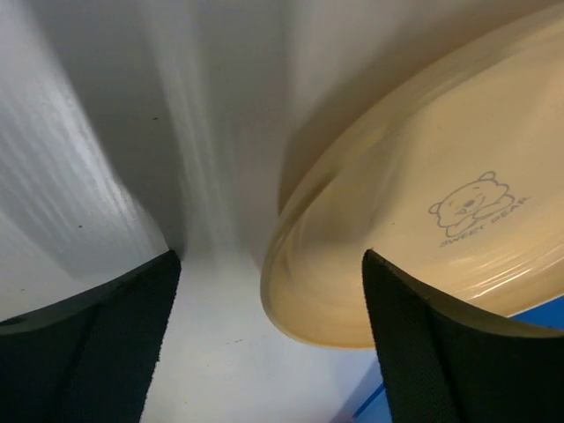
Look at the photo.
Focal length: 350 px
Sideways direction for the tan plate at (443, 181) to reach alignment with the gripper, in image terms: left.
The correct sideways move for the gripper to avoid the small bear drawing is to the left.
